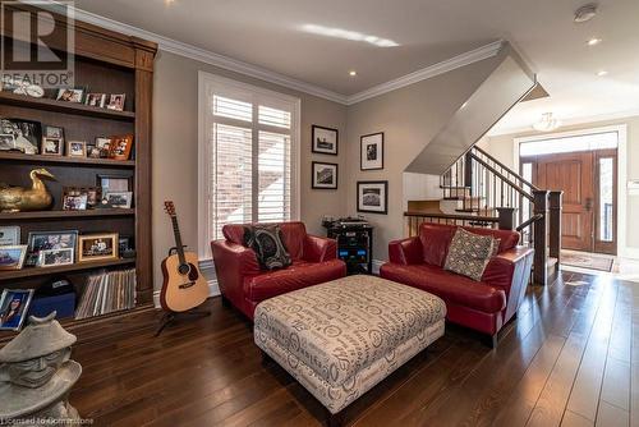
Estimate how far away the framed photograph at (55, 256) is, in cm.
243.7
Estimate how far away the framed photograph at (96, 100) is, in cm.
262.3
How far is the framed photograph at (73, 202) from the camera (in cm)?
254.2
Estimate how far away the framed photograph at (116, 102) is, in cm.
269.1
